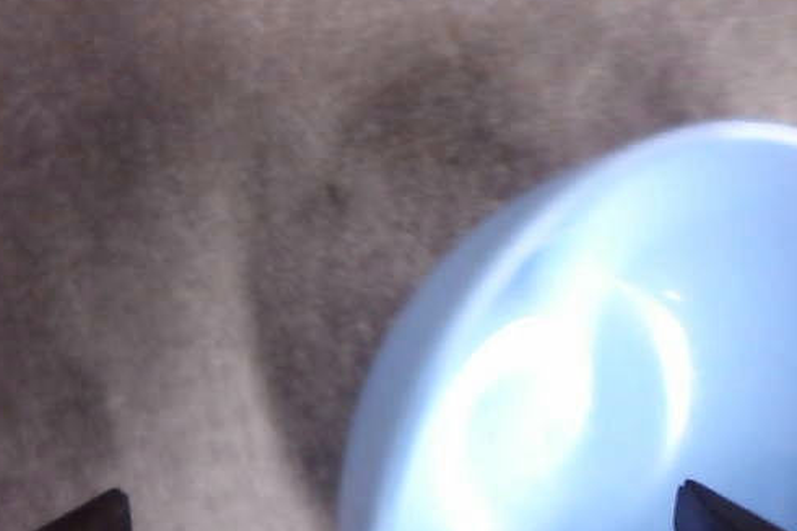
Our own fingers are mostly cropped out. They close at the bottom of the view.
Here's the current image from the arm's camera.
Lining the jaws up with the blue bowl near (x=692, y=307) requires a translation of 0.066 meters right and 0.015 meters up.
For the fingertips to be even with the blue bowl, the arm must advance 0.060 meters.
